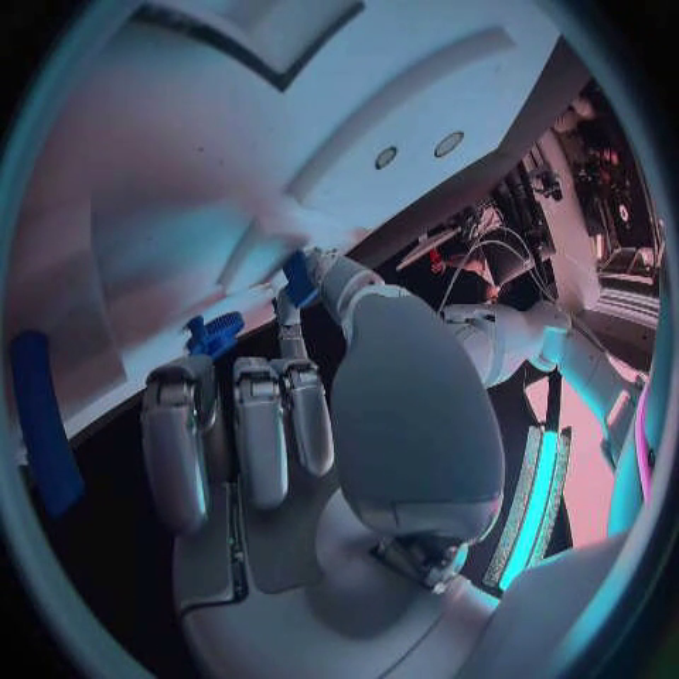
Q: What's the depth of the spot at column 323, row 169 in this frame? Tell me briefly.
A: 6.5 cm, roughly.
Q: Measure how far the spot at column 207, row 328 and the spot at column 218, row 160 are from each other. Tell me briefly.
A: It comes to 12.9 cm.
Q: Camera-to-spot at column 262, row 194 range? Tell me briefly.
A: About 6.6 cm from the camera.
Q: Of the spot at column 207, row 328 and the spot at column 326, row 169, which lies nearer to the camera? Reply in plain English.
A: The spot at column 326, row 169, by the look of it.
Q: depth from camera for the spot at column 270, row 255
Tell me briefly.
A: Around 10.4 cm.
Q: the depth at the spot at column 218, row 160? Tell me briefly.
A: 4.1 cm from the camera.
